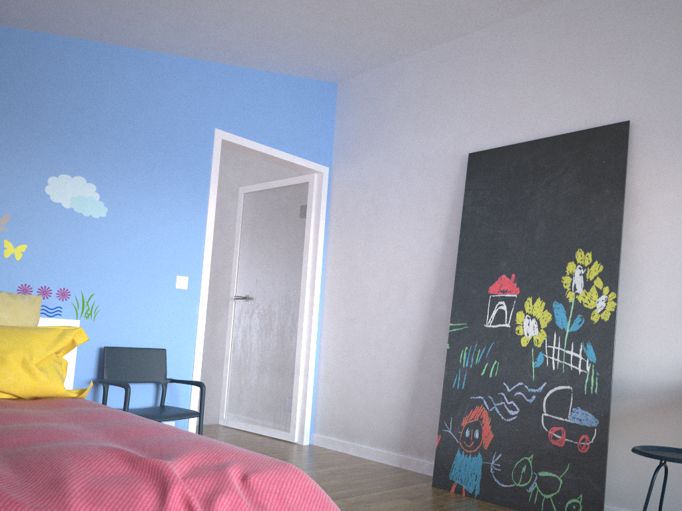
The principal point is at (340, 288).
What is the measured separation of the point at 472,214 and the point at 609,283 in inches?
37.1

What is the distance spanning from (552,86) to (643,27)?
51 centimetres

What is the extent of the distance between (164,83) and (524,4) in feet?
7.19

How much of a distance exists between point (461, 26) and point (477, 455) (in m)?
2.58

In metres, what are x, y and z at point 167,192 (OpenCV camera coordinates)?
(-1.07, -0.59, 3.65)

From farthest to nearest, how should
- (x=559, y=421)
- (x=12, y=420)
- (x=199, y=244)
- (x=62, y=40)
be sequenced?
(x=199, y=244), (x=62, y=40), (x=559, y=421), (x=12, y=420)

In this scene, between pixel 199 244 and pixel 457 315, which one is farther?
pixel 199 244

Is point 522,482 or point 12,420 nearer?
point 12,420

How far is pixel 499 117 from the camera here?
141 inches

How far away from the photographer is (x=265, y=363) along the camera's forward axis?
15.5ft

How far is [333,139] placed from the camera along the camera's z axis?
4.65m

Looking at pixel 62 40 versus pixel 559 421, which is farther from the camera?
pixel 62 40

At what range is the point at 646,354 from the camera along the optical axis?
2851 mm

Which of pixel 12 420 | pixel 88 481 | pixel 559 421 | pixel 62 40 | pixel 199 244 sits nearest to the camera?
pixel 88 481

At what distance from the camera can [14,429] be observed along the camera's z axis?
67.9 inches

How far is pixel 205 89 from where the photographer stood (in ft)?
12.6

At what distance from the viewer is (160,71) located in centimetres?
362

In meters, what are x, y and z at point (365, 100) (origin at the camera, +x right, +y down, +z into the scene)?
(0.18, -1.42, 4.45)

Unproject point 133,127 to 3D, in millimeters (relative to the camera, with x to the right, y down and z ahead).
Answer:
(-1230, -953, 3497)

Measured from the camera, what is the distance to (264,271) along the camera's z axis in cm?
487

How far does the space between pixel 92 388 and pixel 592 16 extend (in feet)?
11.3

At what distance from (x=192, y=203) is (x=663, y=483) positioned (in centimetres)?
296

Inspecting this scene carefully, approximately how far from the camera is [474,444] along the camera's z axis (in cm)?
324
